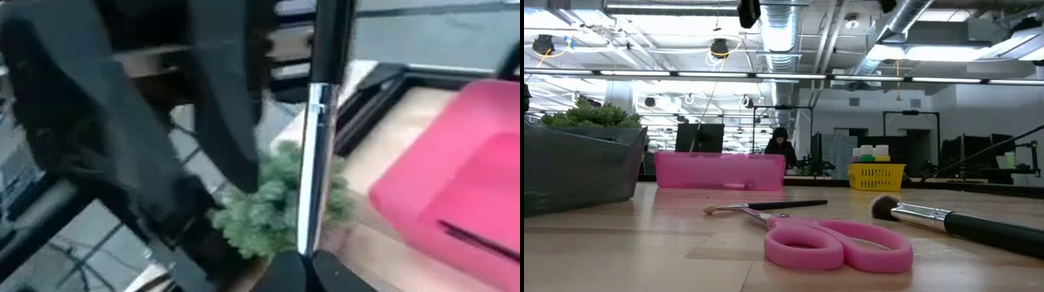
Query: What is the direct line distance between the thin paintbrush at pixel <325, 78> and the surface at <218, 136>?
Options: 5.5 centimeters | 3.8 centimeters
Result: 5.5 centimeters
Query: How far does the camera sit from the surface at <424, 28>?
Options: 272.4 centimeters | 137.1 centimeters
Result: 272.4 centimeters
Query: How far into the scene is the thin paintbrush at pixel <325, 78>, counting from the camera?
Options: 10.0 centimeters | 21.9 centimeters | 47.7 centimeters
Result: 10.0 centimeters
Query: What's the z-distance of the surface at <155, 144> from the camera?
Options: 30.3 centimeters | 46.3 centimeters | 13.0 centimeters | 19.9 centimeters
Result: 13.0 centimeters
